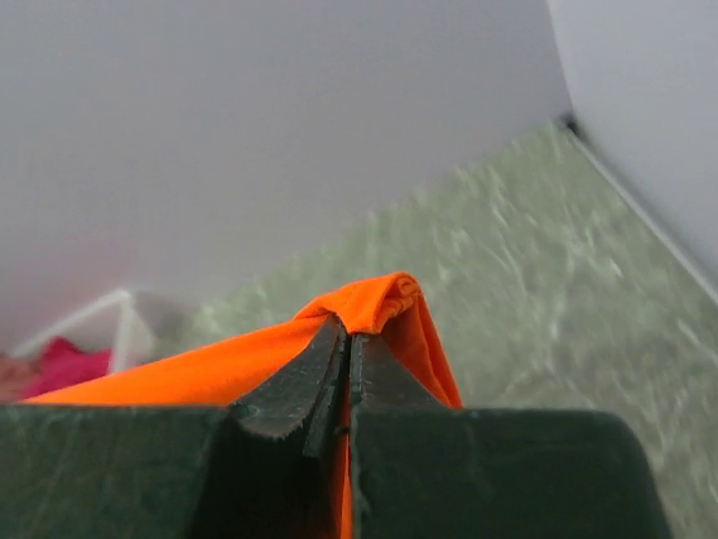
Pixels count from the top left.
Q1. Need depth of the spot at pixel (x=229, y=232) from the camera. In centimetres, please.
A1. approximately 84 cm

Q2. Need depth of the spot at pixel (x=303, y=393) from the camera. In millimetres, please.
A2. approximately 84 mm

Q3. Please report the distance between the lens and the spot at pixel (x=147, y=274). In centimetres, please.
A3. approximately 88 cm

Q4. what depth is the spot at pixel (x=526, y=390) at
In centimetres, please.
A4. approximately 55 cm

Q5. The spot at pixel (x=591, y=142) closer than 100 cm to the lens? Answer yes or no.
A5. yes

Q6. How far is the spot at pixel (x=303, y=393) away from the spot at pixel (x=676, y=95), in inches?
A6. approximately 21 in

